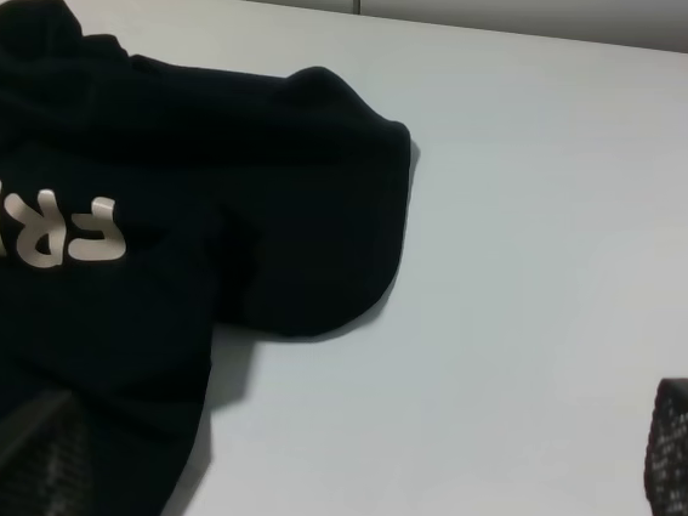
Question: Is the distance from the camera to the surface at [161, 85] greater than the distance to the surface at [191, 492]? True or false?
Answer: true

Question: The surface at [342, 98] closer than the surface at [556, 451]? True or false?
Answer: false

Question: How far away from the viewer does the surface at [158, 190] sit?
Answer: 18.8 in.

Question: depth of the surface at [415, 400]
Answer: 16.8 in from the camera.

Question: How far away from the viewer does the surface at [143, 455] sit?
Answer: About 15.1 in.

